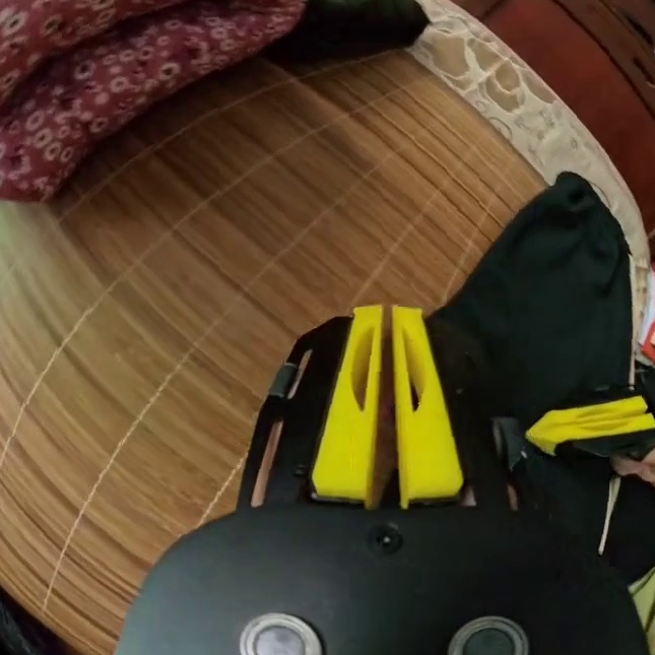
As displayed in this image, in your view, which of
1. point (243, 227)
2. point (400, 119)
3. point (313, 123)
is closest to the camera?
point (243, 227)

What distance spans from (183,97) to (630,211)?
1.028 metres

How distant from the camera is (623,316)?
1.144ft

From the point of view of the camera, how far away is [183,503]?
183mm

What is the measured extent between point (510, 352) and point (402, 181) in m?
0.247

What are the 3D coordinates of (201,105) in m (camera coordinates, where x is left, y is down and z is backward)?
(0.156, -0.243, -0.253)

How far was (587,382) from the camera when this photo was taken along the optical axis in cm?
32.0

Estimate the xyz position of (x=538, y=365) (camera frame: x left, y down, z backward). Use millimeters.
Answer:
(-269, 52, -300)

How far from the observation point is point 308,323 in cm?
24.3

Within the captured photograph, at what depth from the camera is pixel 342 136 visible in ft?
0.994

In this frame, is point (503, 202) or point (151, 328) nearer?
point (151, 328)

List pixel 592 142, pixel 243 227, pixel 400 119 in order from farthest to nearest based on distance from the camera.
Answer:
pixel 592 142
pixel 400 119
pixel 243 227

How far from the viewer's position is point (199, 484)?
190 mm

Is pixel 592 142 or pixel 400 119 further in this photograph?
pixel 592 142

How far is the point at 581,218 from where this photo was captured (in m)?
0.353

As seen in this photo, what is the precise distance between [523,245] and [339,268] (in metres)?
0.269

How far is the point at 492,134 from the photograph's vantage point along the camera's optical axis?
1.407 feet

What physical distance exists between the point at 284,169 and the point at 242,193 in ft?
0.179

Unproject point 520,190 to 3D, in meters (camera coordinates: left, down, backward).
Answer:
(-0.345, -0.255, -0.406)

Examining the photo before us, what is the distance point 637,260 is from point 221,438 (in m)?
1.025

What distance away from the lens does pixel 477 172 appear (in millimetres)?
374

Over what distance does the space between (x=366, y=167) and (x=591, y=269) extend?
0.429m
